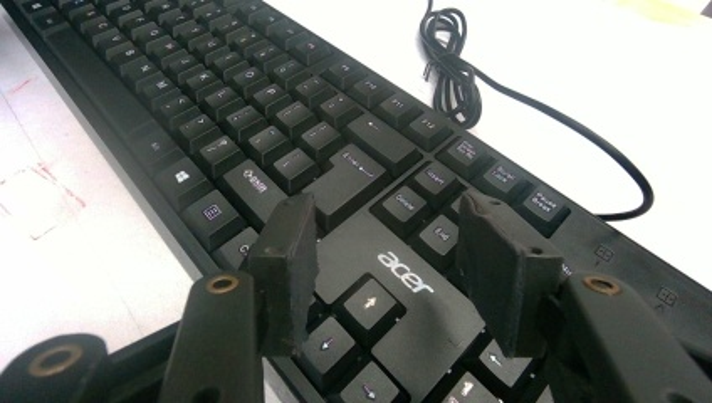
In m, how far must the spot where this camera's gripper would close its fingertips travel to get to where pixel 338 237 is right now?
0.032

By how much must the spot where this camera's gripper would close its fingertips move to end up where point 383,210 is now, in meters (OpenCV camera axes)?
(0.002, -0.003, 0.031)

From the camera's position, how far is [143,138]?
0.164 metres

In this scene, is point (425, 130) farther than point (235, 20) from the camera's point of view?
No

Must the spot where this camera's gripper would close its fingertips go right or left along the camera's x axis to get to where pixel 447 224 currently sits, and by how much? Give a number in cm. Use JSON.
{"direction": "right", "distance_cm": 2.6}

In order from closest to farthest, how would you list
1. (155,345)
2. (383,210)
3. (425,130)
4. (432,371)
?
(155,345), (432,371), (383,210), (425,130)

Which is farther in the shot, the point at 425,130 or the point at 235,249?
the point at 425,130

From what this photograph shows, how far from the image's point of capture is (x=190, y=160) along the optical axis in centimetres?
15.6

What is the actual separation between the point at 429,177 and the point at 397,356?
7.1 centimetres

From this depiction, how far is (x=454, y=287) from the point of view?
0.420 feet

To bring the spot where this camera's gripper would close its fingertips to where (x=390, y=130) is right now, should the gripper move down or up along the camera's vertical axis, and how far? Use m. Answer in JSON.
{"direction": "up", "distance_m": 0.039}

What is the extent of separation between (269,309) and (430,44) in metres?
0.215

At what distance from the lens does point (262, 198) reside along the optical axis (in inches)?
5.70

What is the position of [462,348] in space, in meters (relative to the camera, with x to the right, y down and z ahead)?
(0.035, 0.048, 0.117)

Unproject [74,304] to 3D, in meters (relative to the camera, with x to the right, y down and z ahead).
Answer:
(-0.107, 0.040, 0.138)

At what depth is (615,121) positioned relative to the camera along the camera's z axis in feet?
0.696

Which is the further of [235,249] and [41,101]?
[41,101]

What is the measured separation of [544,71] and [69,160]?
0.280 m

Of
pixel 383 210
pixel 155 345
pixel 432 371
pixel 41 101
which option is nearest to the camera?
pixel 155 345

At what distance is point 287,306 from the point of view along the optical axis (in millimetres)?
72

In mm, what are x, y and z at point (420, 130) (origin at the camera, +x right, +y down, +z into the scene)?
(30, -32, 166)

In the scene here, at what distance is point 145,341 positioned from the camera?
0.061 meters

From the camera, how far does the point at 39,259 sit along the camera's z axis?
0.148 meters

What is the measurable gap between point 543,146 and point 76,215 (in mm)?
231

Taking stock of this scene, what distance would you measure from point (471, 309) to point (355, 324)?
0.040 metres

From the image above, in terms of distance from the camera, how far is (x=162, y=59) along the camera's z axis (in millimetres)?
196

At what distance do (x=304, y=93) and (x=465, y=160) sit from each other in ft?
0.275
